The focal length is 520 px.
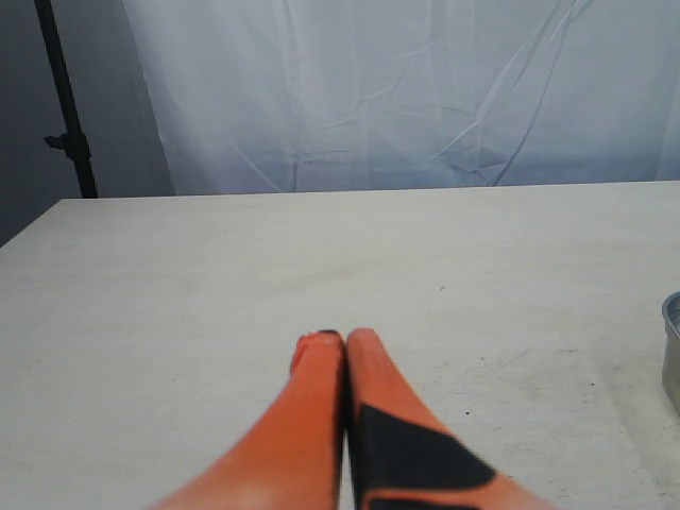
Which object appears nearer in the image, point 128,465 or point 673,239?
point 128,465

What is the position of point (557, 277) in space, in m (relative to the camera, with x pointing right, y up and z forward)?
(0.205, -0.044, 0.493)

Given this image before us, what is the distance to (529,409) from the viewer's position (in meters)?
0.358

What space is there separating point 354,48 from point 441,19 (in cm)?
11.1

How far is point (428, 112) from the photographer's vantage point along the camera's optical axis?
69.7 cm

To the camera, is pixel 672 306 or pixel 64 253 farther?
pixel 64 253

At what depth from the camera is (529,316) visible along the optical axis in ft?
1.464

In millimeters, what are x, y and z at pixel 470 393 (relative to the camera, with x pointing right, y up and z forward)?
(94, -115, 374)

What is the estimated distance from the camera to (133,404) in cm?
38.4

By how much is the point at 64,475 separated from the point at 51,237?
36.9cm

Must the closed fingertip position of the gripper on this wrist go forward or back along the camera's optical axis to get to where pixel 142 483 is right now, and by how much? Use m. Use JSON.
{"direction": "forward", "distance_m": 0.206}

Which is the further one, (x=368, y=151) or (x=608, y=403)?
(x=368, y=151)

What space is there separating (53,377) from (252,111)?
1.380 feet

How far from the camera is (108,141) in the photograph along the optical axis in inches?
29.45

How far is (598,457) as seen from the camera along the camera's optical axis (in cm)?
32.3

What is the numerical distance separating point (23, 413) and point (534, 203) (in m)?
0.553

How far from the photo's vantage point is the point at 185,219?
65.1 cm

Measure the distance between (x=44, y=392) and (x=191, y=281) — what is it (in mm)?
163

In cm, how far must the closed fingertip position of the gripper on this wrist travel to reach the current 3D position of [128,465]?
28.3

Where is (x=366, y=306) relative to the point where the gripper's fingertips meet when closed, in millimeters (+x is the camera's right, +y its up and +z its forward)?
(24, -36, 351)

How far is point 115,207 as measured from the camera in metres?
0.695

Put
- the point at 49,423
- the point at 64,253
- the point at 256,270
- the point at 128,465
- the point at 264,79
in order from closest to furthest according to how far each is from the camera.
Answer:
the point at 128,465 → the point at 49,423 → the point at 256,270 → the point at 64,253 → the point at 264,79

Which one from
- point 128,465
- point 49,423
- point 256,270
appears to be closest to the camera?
point 128,465

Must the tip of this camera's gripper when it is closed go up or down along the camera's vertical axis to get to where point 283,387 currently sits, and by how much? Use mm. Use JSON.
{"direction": "down", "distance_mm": 84}

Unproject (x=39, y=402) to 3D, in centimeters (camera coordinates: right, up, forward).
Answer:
(-22.1, -12.6, 39.1)

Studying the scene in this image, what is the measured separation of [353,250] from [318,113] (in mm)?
235

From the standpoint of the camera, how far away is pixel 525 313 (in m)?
0.448
